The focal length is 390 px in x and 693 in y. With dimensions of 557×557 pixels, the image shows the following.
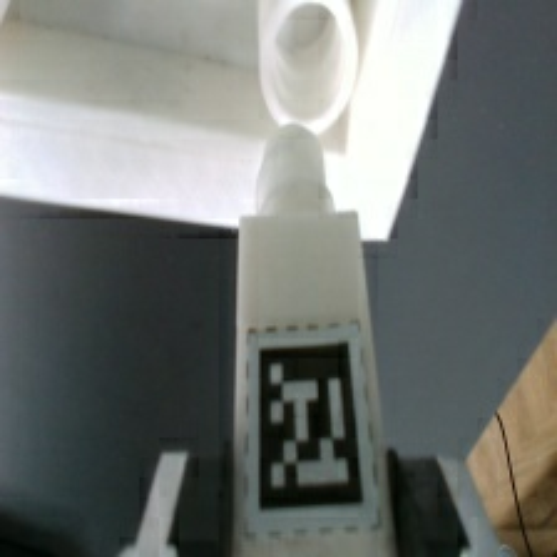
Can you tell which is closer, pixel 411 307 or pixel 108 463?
pixel 411 307

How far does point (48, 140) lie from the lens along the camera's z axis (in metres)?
0.140

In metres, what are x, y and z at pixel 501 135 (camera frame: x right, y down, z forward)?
(0.105, -0.038, 0.190)

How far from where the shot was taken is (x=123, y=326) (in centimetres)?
23.1

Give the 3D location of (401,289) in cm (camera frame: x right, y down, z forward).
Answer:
(7.1, 0.5, 23.3)

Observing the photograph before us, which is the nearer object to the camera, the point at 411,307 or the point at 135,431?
the point at 411,307

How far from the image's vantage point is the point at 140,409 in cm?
26.9

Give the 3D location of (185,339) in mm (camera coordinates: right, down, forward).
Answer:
(-59, 22, 240)

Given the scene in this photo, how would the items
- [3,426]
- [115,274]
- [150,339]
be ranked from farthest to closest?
1. [3,426]
2. [150,339]
3. [115,274]

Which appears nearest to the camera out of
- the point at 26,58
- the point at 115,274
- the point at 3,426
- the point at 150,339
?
the point at 26,58

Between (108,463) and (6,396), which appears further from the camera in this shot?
(108,463)

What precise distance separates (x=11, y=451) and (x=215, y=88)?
0.785ft

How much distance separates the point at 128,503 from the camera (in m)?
0.328

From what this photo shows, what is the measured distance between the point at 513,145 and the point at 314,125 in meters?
0.113

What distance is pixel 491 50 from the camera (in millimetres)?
170

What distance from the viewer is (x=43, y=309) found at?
0.722 ft

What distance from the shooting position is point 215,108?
14.9cm

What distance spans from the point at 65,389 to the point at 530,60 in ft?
0.912

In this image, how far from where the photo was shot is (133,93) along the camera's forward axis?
14.3cm

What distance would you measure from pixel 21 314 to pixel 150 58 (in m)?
0.132

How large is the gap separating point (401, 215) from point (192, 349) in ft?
0.434

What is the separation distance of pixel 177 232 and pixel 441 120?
132 mm

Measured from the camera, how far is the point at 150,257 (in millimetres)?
209
